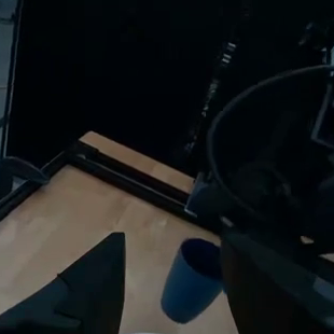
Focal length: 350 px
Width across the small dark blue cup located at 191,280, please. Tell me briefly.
Just about 0.069 m.
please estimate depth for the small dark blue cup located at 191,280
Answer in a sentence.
It's about 0.442 m away.
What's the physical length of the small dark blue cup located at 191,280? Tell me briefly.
around 0.119 m
